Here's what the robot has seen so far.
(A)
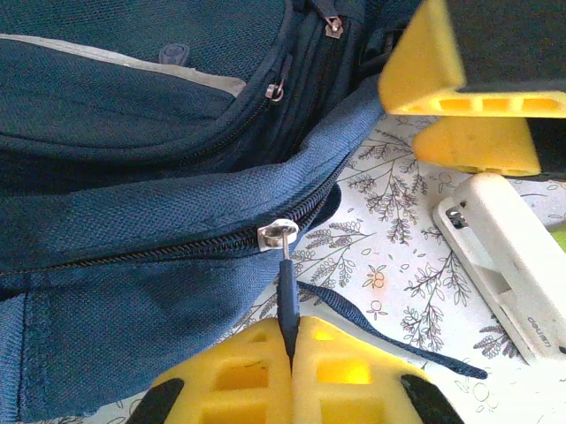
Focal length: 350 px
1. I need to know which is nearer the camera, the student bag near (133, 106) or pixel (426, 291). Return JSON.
{"answer": "student bag near (133, 106)"}
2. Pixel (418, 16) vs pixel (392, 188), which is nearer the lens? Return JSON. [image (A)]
{"answer": "pixel (418, 16)"}
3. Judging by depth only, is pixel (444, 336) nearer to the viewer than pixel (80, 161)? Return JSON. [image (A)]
{"answer": false}
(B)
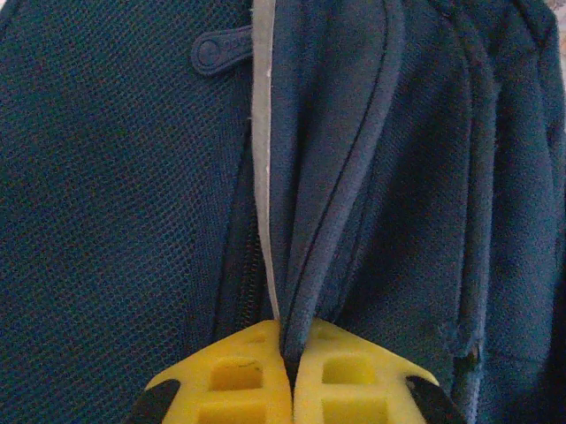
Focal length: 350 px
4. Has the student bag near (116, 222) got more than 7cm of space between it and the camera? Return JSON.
{"answer": true}
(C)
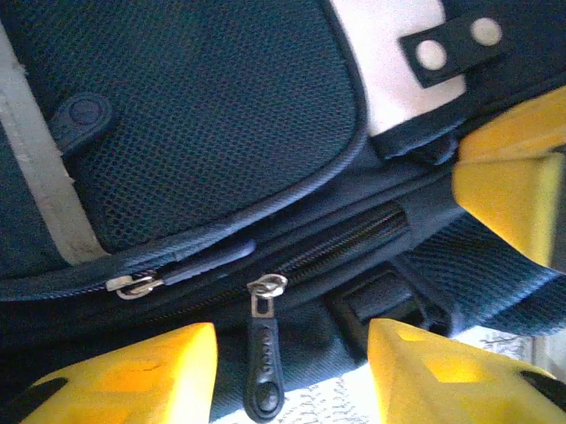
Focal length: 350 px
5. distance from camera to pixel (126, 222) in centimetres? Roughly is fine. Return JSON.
{"answer_cm": 10}
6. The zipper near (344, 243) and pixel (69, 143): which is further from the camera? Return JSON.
{"answer": "zipper near (344, 243)"}
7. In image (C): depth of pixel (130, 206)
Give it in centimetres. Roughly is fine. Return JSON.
{"answer_cm": 10}
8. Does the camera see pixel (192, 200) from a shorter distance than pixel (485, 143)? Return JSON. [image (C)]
{"answer": true}
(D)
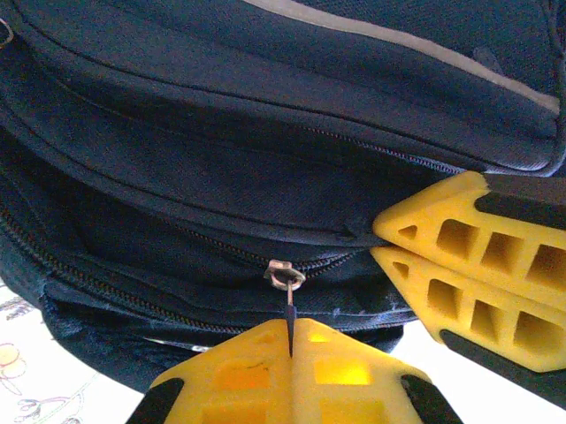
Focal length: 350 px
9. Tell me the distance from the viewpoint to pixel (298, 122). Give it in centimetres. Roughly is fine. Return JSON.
{"answer_cm": 11}
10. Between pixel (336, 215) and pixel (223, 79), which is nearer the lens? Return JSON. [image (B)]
{"answer": "pixel (336, 215)"}
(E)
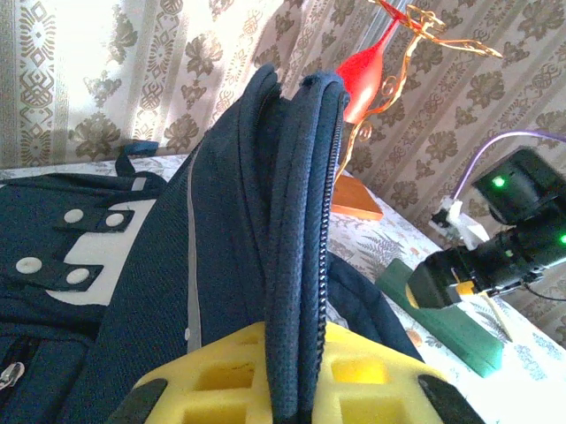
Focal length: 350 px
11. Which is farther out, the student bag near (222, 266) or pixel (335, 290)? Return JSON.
{"answer": "pixel (335, 290)"}
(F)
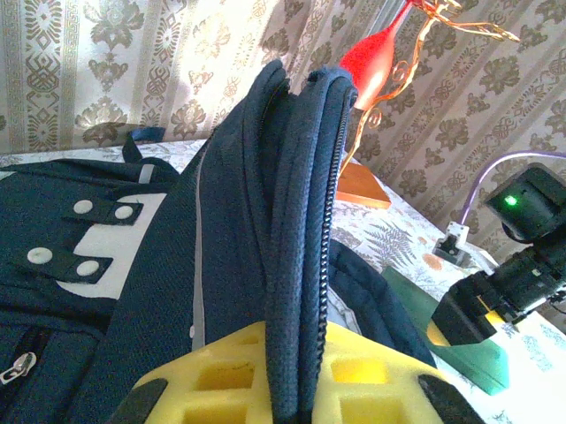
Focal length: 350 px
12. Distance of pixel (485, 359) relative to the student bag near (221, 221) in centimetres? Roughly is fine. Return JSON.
{"answer_cm": 45}
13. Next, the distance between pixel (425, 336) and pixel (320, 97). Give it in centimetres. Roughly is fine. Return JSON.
{"answer_cm": 41}
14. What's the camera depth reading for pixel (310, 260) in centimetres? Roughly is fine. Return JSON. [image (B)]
{"answer_cm": 8}
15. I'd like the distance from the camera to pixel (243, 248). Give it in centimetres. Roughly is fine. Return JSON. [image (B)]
{"answer_cm": 11}
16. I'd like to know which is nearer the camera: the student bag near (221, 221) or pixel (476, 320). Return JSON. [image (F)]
{"answer": "student bag near (221, 221)"}
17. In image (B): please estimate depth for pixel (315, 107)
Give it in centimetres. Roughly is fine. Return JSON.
{"answer_cm": 10}
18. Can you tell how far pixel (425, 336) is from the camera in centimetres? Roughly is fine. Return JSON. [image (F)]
{"answer_cm": 42}
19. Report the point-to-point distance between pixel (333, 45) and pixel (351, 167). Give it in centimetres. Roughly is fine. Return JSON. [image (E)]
{"answer_cm": 30}
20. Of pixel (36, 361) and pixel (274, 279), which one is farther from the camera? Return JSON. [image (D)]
{"answer": "pixel (36, 361)"}
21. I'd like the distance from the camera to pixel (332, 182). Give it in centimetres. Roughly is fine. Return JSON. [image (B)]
{"answer_cm": 8}
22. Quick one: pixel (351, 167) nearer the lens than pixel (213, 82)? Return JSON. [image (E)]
{"answer": false}
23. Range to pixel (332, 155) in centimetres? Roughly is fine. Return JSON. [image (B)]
{"answer_cm": 8}
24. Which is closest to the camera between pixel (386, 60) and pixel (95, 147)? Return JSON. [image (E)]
{"answer": "pixel (95, 147)"}
